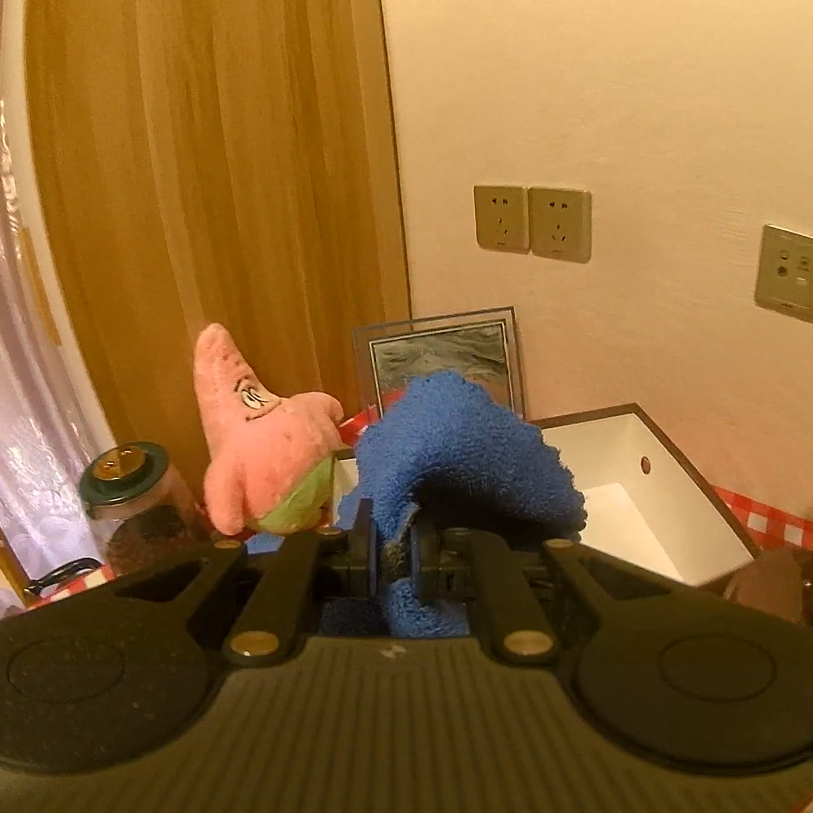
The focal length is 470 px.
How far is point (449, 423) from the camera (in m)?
0.138
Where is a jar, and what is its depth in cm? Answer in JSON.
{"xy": [142, 512], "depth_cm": 38.9}
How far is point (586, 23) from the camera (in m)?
0.373
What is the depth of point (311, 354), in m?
0.646
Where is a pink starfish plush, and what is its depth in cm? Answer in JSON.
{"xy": [271, 447], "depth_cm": 47.3}
